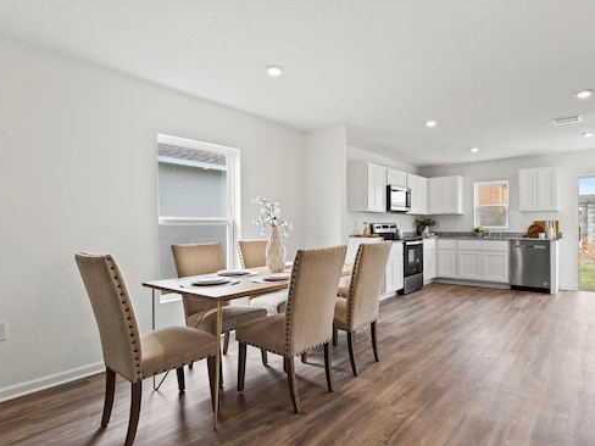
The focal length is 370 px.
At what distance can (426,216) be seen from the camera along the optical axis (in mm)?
7528

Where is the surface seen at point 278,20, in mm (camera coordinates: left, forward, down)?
(105, 2328, -1258)

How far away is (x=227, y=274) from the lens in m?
3.01

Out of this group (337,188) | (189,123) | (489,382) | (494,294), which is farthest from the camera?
(494,294)

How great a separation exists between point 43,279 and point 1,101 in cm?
124

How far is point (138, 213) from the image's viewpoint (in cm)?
337

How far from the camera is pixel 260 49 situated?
2722 millimetres

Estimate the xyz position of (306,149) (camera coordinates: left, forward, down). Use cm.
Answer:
(-14, 493, -98)

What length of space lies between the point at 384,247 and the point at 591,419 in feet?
5.50

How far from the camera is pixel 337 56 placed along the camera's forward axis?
109 inches

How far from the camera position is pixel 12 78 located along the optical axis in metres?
2.74

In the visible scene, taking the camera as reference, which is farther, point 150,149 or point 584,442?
point 150,149

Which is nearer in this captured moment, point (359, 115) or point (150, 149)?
point (150, 149)

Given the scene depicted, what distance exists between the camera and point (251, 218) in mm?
4281

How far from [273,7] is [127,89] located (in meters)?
1.70

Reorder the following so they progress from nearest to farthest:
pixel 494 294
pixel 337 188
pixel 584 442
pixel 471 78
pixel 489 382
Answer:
pixel 584 442, pixel 489 382, pixel 471 78, pixel 337 188, pixel 494 294

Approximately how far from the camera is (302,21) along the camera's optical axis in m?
2.32

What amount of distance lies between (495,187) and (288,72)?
5376mm

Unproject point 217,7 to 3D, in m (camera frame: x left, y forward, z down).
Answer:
(0.46, 2.25, -1.26)

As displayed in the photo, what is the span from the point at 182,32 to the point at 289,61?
0.79 metres

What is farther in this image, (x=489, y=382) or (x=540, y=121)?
(x=540, y=121)

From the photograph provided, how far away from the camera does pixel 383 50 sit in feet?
8.67

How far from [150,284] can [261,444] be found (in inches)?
50.3
